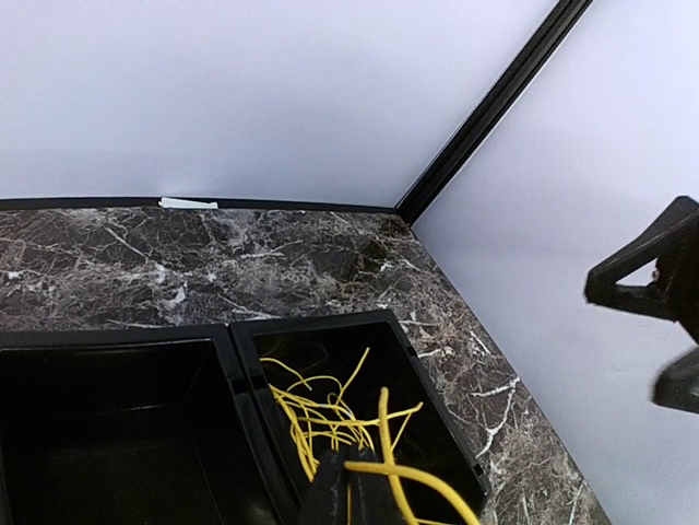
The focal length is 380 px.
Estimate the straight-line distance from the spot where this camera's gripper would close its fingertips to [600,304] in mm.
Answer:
136

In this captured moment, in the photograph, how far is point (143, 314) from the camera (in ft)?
0.786

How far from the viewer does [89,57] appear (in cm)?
20.5

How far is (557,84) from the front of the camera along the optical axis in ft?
1.432

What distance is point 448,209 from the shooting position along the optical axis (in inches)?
23.20

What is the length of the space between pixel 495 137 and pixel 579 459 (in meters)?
0.509

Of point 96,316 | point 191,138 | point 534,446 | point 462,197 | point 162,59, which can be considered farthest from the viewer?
point 462,197

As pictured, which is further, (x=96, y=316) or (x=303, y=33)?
(x=303, y=33)

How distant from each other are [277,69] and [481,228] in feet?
1.263

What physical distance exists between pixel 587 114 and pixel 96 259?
58.8 cm

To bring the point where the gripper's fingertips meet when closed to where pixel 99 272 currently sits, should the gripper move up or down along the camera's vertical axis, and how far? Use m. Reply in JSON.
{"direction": "up", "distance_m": 0.047}

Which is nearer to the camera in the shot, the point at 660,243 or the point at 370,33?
the point at 660,243

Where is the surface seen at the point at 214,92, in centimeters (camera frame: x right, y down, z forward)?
(-11.1, -15.1, 29.5)

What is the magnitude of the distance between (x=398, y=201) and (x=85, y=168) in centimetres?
46.8

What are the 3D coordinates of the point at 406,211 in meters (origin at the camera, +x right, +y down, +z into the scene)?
(0.111, -0.088, 0.618)

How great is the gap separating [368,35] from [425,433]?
1.156 ft

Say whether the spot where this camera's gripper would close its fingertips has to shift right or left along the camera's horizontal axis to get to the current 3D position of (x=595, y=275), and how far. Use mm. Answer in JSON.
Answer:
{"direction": "right", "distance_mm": 112}

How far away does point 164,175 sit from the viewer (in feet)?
1.098

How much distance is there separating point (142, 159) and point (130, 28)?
0.126 meters

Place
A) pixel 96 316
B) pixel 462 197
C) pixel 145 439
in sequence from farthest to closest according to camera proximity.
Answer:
1. pixel 462 197
2. pixel 96 316
3. pixel 145 439

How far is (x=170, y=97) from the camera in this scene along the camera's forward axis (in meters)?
0.275

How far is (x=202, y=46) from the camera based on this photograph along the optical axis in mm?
254

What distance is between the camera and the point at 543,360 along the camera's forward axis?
1.578 ft

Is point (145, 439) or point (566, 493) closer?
point (145, 439)

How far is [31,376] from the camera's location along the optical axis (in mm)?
123

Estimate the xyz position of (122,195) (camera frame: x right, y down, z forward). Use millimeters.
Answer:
(-213, -67, 321)

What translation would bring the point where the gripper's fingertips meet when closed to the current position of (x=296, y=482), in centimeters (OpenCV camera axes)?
(-2.1, 3.8, 4.7)
